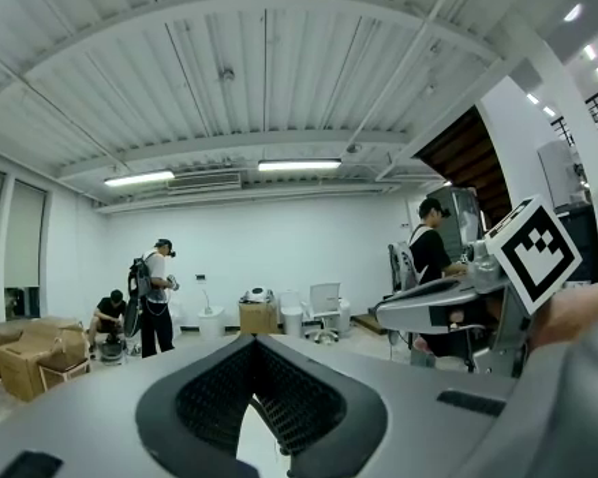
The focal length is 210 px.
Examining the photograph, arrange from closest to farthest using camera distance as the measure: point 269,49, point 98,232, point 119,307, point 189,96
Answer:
point 269,49
point 189,96
point 119,307
point 98,232

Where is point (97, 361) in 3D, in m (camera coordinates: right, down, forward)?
(-2.535, 1.705, 1.688)

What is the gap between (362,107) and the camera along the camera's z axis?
2.35 m

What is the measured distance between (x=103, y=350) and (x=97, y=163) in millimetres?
2771

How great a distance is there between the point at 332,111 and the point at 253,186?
215.0 cm

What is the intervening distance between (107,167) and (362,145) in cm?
373.4

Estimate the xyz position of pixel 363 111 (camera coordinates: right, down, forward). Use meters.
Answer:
(0.896, -1.620, 2.434)

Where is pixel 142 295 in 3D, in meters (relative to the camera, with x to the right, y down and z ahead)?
(-1.659, 0.648, 1.792)

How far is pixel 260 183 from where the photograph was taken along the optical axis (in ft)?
13.23

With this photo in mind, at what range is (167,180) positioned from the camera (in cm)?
304.3

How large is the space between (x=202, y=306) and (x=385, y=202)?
437.8cm

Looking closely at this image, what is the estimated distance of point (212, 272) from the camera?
12.119 feet

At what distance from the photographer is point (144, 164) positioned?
261.4 centimetres

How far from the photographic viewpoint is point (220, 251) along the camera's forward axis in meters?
3.76

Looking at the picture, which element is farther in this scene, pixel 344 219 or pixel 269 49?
pixel 344 219

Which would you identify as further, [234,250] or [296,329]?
[234,250]

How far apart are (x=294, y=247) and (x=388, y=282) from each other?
2.13 meters

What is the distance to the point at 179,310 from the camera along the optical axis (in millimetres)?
3336

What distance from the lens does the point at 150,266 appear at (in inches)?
73.91

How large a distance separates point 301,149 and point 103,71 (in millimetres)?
2720

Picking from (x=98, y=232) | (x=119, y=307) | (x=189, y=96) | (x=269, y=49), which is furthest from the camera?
(x=98, y=232)

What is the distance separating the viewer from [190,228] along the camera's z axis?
368.8 centimetres

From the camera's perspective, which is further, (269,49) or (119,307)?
(119,307)
